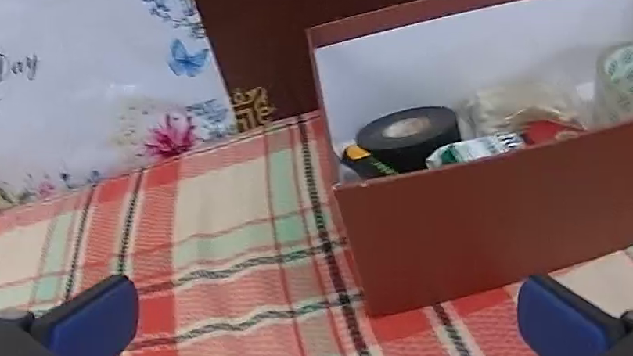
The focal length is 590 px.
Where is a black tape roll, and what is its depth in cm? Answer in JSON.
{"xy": [401, 139], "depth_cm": 40.9}
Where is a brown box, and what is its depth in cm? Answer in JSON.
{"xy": [435, 235], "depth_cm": 29.4}
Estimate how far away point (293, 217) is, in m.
0.42
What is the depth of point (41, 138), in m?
0.52
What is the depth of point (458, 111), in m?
0.46
